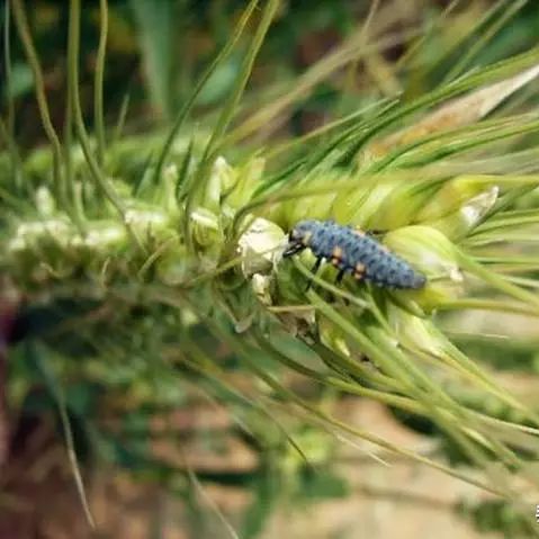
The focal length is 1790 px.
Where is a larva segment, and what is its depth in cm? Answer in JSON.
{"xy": [353, 253], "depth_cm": 13.2}
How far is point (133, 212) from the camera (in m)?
0.167
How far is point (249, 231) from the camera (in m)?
0.145
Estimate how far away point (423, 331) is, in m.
0.138
